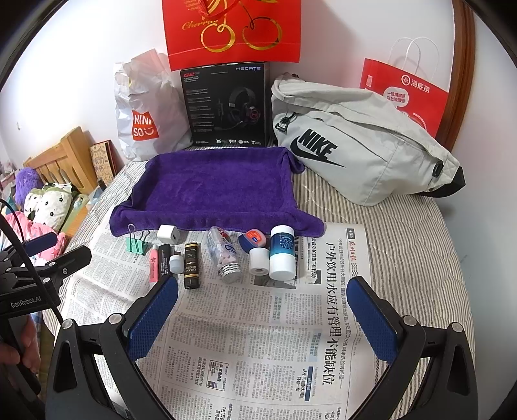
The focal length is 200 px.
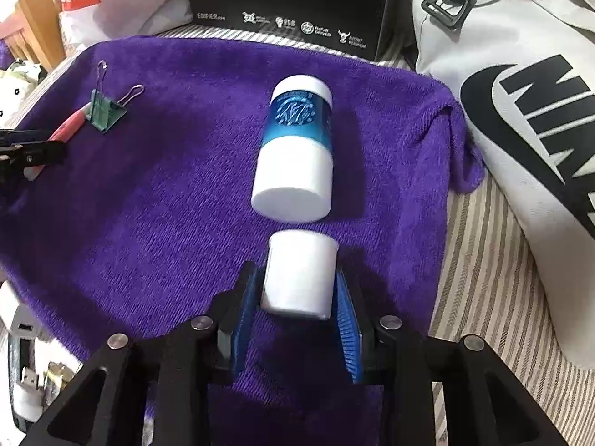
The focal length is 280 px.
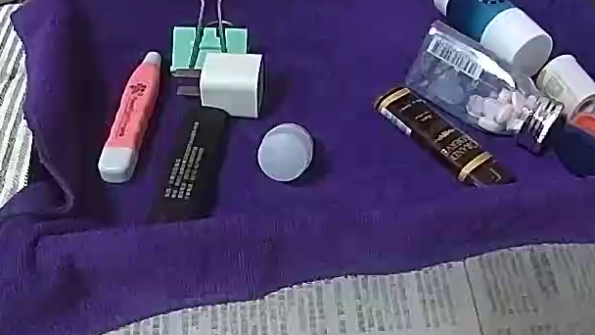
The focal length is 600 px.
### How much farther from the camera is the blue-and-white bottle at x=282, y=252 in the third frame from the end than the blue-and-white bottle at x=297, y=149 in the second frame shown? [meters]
0.146 m.

